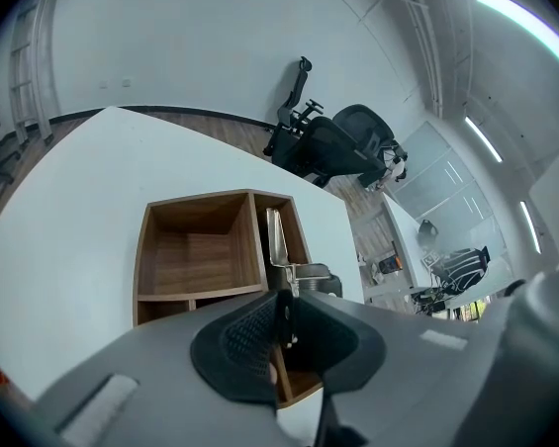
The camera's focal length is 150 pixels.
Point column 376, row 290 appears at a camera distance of 148.3 cm.
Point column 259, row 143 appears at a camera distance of 428.6 cm.
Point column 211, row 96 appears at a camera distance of 361.1 cm.
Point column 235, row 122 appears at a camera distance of 438.8 cm.
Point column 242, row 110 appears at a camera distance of 440.0 cm.
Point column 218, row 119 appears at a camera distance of 408.8 cm.
